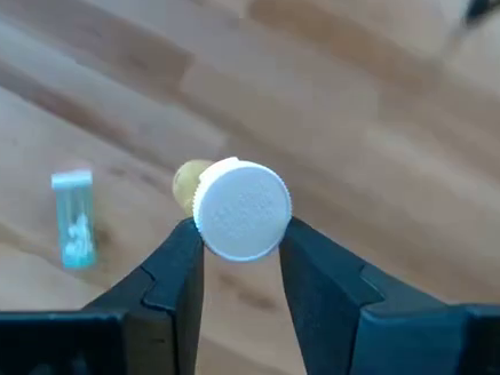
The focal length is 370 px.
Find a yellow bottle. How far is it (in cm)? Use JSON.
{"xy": [231, 206], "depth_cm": 9.8}
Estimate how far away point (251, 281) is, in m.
0.265
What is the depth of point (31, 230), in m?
0.265
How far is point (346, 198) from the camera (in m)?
0.270
